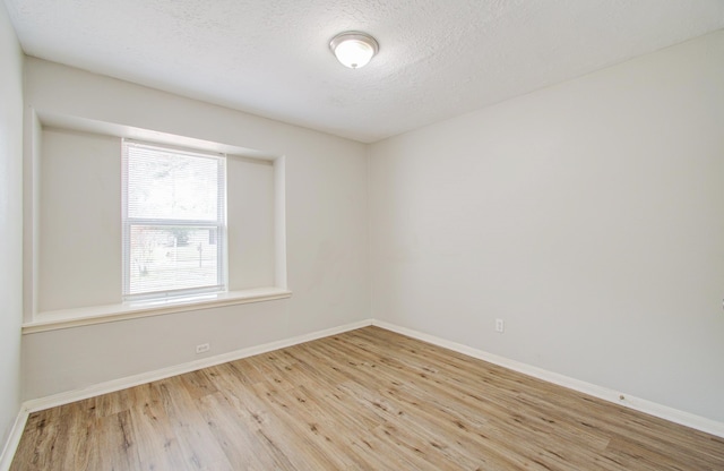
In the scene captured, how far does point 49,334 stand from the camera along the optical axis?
2375 millimetres

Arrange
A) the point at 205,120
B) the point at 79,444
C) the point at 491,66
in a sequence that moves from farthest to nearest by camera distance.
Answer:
the point at 205,120, the point at 491,66, the point at 79,444

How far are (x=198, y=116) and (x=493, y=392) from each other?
360 cm

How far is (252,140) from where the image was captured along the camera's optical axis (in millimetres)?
3451

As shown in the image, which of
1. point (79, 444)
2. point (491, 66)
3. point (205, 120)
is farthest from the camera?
point (205, 120)

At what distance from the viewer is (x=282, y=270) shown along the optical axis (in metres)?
3.80

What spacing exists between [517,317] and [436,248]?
111 centimetres

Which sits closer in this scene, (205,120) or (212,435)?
(212,435)

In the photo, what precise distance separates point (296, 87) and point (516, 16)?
174cm

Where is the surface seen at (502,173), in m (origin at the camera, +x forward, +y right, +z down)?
(3.10, 1.36, -0.60)

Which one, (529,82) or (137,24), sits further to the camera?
(529,82)

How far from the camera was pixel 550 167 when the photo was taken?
2779mm

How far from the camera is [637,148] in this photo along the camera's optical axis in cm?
234

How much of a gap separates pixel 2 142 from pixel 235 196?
1.95 meters

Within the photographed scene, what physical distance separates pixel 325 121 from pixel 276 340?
253 cm

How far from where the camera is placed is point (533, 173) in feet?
9.48

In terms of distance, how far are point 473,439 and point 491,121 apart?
108 inches

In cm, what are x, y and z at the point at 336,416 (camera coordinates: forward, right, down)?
(226, -18, 127)

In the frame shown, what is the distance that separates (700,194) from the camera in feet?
6.90

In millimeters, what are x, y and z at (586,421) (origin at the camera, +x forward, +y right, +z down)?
(2162, 1512, 1253)

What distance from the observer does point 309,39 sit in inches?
83.5

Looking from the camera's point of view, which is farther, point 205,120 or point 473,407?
point 205,120

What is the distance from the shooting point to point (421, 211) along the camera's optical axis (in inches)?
152
